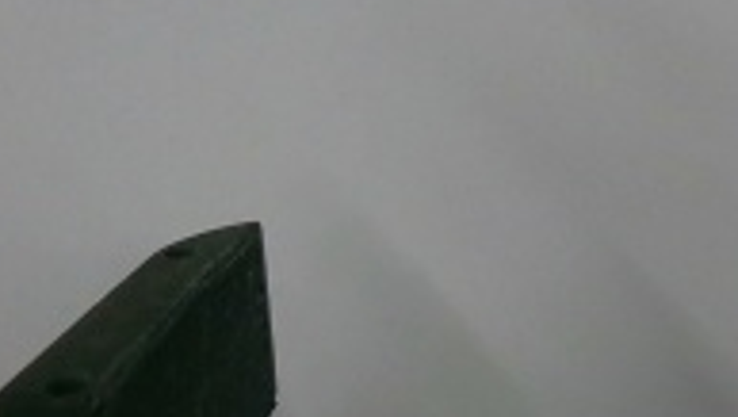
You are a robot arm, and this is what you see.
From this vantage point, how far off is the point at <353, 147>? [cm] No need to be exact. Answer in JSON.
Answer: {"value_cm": 14}
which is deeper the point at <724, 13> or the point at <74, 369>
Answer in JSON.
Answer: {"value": "point at <724, 13>"}
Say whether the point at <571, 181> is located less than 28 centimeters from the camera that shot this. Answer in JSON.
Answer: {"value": true}
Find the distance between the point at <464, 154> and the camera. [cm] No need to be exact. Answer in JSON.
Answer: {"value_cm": 14}
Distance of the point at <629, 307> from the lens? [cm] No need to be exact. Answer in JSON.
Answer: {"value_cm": 13}
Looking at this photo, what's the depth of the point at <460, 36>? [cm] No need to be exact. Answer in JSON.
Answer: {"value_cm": 14}
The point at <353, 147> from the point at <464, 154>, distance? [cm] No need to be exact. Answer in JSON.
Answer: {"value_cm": 2}
